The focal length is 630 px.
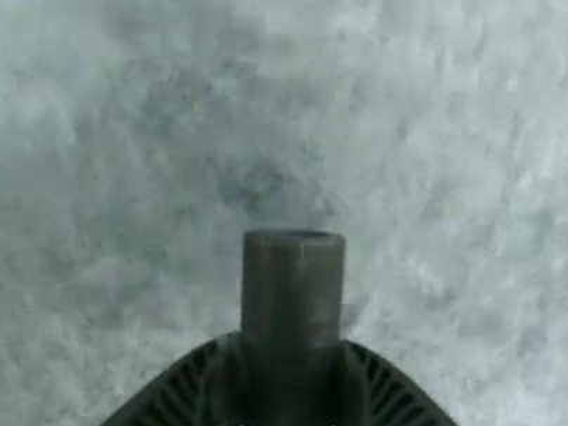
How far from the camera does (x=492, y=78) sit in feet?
0.611

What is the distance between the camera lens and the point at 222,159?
0.190 meters

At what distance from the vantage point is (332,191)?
185mm

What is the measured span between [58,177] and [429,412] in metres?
0.136

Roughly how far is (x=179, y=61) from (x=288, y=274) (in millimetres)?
104

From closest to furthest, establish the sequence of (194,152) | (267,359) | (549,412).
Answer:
(267,359), (549,412), (194,152)

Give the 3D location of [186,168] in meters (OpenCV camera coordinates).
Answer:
(-0.029, -0.013, 0.190)

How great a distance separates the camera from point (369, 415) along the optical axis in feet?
0.344

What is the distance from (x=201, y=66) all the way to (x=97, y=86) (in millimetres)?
32

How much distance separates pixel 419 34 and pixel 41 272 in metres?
0.132

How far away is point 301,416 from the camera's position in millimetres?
117

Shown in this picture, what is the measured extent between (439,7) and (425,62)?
0.057 feet

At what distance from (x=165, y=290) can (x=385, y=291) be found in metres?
0.064

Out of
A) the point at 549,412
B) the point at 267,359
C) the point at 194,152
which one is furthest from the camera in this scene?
the point at 194,152

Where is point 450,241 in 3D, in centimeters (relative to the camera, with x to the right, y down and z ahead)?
(4.8, 0.8, 18.0)

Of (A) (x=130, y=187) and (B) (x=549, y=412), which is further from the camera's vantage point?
(A) (x=130, y=187)

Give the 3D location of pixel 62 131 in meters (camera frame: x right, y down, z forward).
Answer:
(-0.066, -0.024, 0.195)

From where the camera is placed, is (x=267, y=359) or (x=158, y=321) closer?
(x=267, y=359)

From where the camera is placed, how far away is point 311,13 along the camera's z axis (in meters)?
0.193

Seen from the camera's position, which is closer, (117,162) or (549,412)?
(549,412)

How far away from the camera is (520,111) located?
18.4cm

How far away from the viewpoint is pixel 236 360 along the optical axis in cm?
12.1

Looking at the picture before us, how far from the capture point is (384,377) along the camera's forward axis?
115mm
